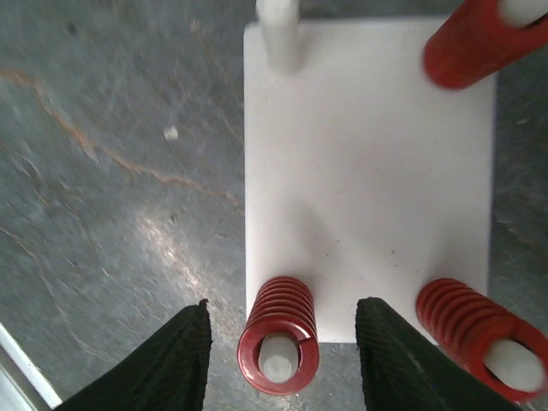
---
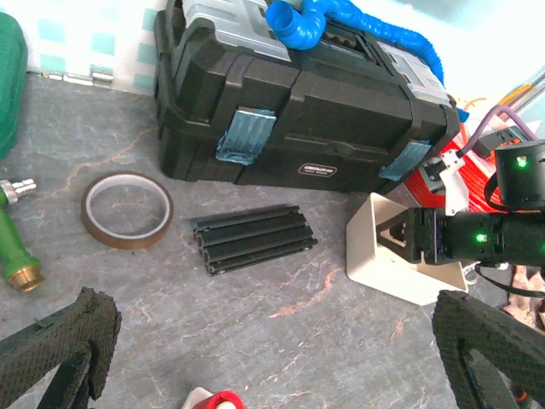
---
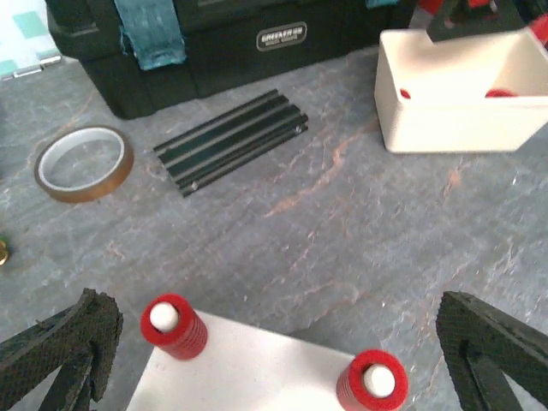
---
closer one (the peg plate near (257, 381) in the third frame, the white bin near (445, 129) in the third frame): the peg plate
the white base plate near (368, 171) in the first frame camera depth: 0.167 metres
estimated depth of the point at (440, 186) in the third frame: 0.322 metres
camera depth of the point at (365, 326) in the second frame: 0.424 metres
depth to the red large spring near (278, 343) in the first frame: 0.122 metres
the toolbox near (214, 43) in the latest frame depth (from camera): 0.337 metres
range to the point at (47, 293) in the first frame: 0.203 metres
